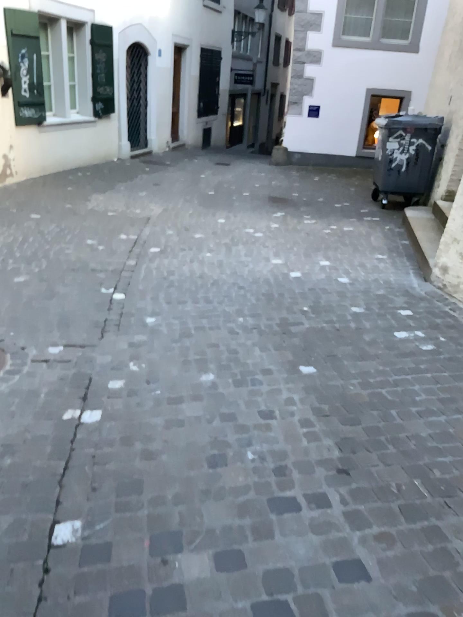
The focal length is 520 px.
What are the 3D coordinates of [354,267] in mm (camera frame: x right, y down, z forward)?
(1194, -330, 4961)

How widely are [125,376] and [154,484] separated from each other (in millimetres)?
983

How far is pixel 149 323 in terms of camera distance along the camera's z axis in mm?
3629

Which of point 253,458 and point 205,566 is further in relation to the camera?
point 253,458

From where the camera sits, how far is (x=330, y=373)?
9.45ft

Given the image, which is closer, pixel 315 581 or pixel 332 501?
pixel 315 581

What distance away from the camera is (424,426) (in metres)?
2.35

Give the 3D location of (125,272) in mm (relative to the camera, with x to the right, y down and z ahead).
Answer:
(-965, -270, 4723)

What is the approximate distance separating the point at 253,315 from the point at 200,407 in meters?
1.32

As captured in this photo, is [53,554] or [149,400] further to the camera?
[149,400]

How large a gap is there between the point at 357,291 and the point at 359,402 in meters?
1.87

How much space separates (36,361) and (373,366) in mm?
1957

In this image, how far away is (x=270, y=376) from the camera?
287 centimetres

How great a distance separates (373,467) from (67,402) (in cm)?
149

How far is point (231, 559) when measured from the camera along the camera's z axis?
1.63 metres

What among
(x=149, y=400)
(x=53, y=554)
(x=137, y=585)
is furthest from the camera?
(x=149, y=400)

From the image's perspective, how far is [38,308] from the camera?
150 inches

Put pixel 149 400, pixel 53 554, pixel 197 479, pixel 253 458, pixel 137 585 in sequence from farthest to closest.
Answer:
pixel 149 400 > pixel 253 458 > pixel 197 479 > pixel 53 554 > pixel 137 585

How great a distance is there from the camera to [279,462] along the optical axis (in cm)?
211

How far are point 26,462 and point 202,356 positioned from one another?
49.8 inches

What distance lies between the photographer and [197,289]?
4.33 m

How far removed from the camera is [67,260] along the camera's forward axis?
498cm

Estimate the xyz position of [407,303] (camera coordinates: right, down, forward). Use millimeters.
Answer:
(1382, 15, 4020)
